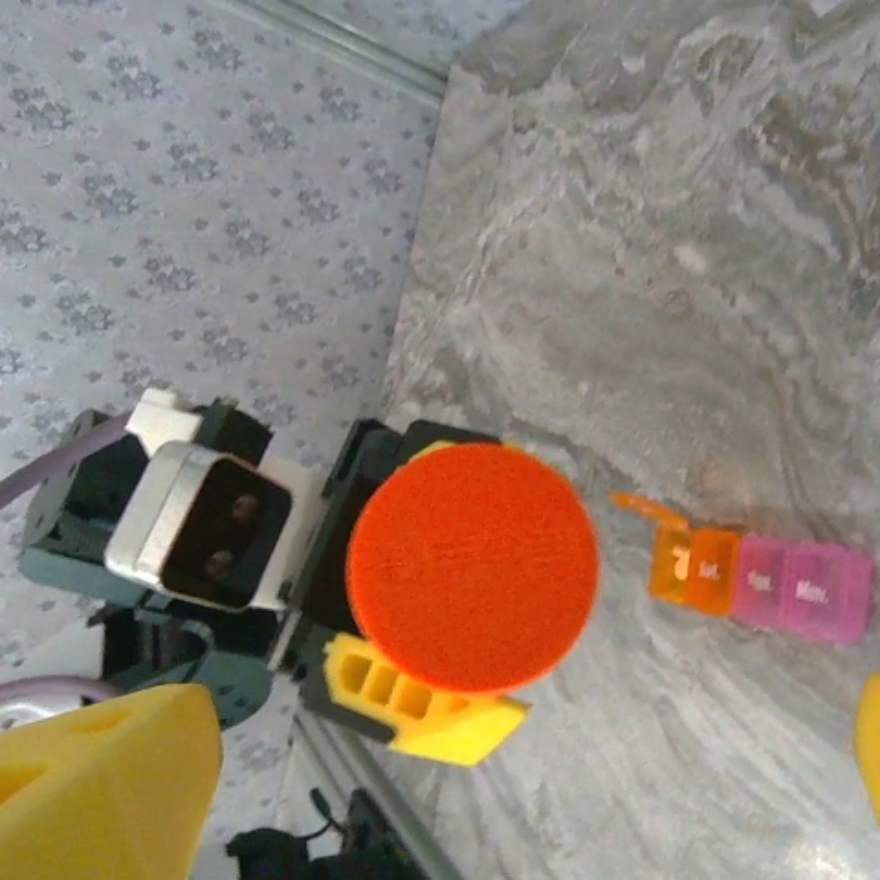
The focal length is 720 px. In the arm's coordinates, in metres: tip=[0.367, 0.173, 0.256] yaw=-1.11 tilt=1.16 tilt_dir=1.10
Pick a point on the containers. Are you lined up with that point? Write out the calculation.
Containers: at (758, 578)
Going straight down, the gripper lands: right of the image
Offset right in the image ≈ -0.122 m
Offset up in the image ≈ 0.060 m
Image right, in the arm's axes = (cos(yaw), sin(yaw)) = (cos(-1.11), sin(-1.11)) = (0.445, -0.896)
Image up, in the arm's axes = (-sin(yaw), cos(yaw)) = (0.896, 0.445)
Move = offset right * image right + offset up * image up = -0.122 * (0.445, -0.896) + 0.060 * (0.896, 0.445) = (-0.001, 0.136) m
Goal = tip + move = (0.367, 0.173) + (-0.001, 0.136) = (0.366, 0.309) m
Distance to move = sqrt((-0.001)^2 + 0.136^2) = 0.136 m
Lined up (within 0.02 m)? 0.136 >= 0.02, so no
